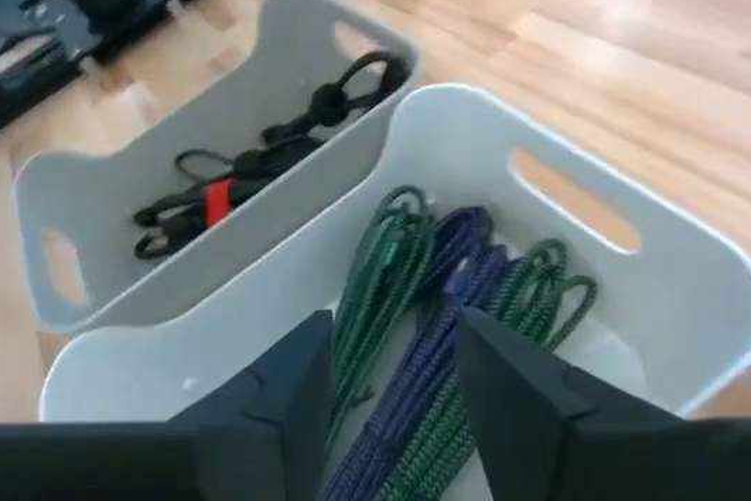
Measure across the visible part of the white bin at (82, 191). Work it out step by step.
True span ≈ 19.4 cm
Edge pixels: (29, 290), (398, 35)
Span in the image = √((398 − 29)² + (290 − 35)²) = 449 px
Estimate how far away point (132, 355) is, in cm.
18.4
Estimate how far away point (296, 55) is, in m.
0.286
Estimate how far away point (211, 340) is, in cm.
20.4
